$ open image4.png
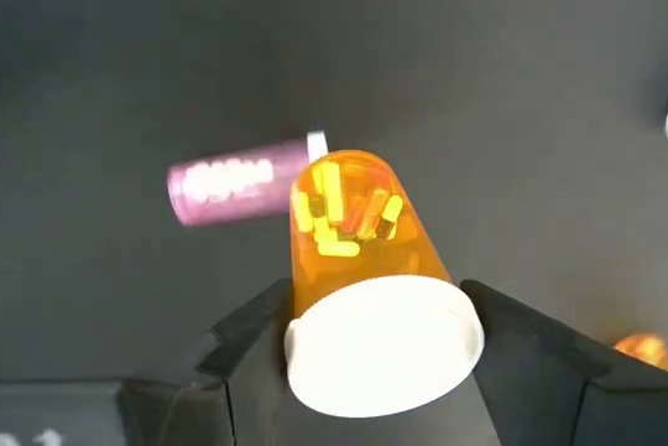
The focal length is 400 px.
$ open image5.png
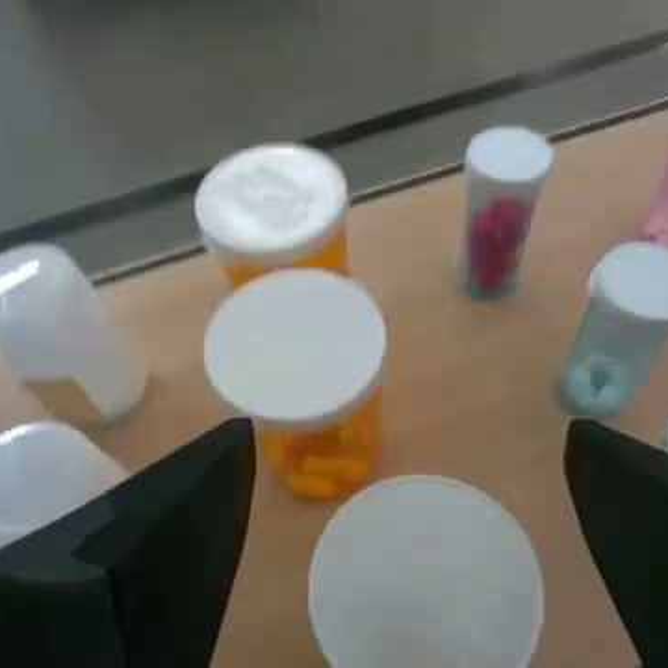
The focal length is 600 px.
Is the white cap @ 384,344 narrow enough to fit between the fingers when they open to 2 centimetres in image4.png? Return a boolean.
false
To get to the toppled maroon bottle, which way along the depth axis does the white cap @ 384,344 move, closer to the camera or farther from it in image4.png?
farther
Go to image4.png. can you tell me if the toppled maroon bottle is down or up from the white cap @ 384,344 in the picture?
up
